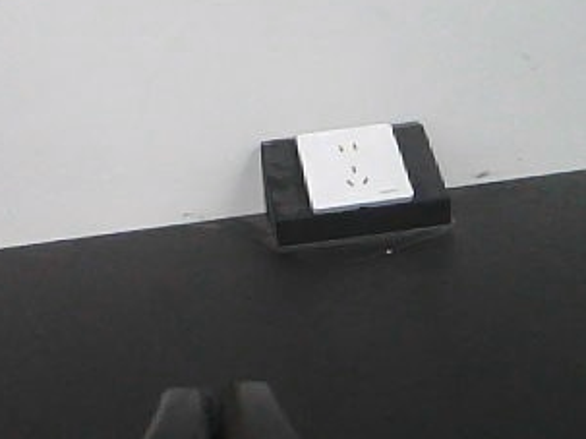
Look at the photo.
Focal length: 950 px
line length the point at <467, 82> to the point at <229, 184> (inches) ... 9.1
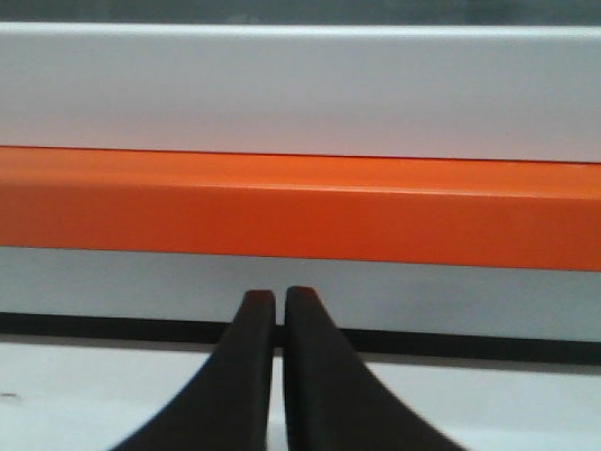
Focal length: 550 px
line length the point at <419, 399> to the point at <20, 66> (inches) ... 6.5
